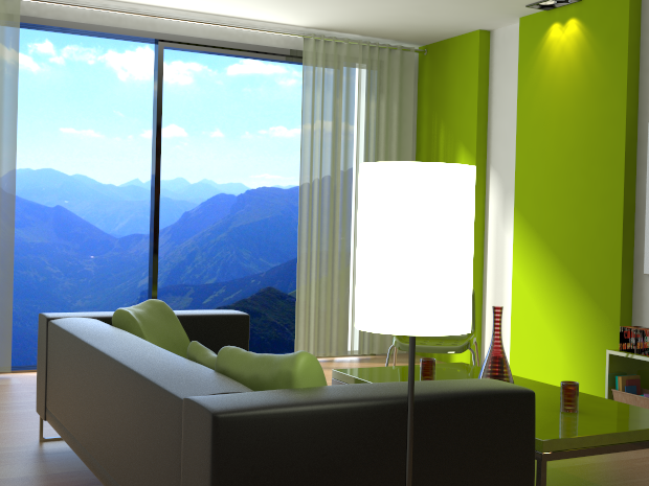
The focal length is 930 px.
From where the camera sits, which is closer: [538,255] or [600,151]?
[600,151]

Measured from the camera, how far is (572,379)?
20.1 ft

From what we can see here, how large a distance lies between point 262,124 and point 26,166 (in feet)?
10.7

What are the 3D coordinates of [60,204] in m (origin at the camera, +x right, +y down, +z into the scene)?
(-3.57, -0.53, 12.73)

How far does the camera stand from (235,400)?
2428mm

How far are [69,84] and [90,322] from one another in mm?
9209

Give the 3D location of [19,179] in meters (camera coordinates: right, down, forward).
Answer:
(-4.03, -0.85, 12.48)

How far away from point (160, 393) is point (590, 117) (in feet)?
13.6

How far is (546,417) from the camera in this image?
3678 mm

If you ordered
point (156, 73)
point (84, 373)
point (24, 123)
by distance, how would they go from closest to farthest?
1. point (84, 373)
2. point (156, 73)
3. point (24, 123)

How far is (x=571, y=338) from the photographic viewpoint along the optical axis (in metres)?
6.13

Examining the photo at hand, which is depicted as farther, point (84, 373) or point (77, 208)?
point (77, 208)

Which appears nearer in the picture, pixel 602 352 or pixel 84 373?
pixel 84 373

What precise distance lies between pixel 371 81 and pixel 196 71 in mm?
6151

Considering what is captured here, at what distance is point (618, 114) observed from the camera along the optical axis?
227 inches

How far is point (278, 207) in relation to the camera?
13.4 meters

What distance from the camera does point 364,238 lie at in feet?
7.15

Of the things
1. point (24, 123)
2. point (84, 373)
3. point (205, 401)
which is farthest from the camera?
point (24, 123)

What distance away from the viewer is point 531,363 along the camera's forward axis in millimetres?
6496

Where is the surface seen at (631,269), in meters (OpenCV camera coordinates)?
(1.93, 0.16, 5.75)

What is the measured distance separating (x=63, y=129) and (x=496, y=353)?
387 inches

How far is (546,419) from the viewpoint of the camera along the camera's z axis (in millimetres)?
3638

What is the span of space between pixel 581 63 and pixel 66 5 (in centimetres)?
355
